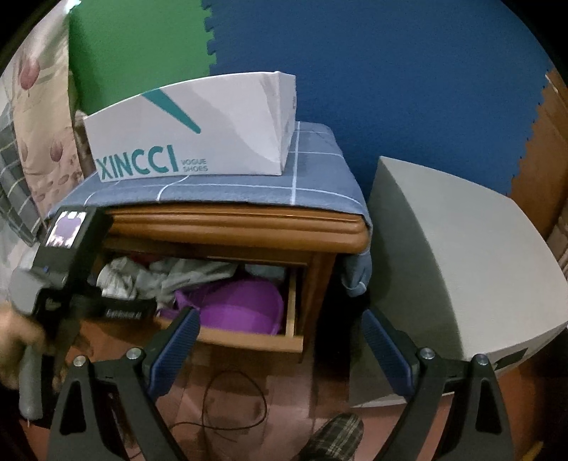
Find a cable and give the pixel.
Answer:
(231, 401)

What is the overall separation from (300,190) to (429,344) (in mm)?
191

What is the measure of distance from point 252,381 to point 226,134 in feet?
1.753

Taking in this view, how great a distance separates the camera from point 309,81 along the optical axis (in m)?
0.394

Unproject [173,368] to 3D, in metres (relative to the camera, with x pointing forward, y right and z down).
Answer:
(0.073, -0.045, 0.052)

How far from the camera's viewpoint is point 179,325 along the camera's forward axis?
0.287 feet

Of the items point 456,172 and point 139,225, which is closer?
point 139,225

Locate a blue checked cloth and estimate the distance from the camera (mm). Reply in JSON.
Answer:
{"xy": [249, 188], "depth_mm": 180}

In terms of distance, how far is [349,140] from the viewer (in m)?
0.478

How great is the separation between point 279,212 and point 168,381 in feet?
0.457

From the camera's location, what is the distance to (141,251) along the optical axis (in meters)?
0.245

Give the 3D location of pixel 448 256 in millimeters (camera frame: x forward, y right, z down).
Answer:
(186, 184, 13)

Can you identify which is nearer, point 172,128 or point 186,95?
point 186,95

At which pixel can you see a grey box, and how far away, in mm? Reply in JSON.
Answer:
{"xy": [454, 255], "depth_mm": 187}

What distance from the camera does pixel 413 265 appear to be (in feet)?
0.743

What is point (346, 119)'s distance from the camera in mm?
442

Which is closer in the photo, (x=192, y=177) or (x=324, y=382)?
(x=192, y=177)

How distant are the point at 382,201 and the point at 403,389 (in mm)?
358

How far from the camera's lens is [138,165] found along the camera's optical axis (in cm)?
22.3

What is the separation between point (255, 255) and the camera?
229mm

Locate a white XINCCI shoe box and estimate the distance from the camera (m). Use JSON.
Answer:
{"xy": [199, 131], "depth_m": 0.190}
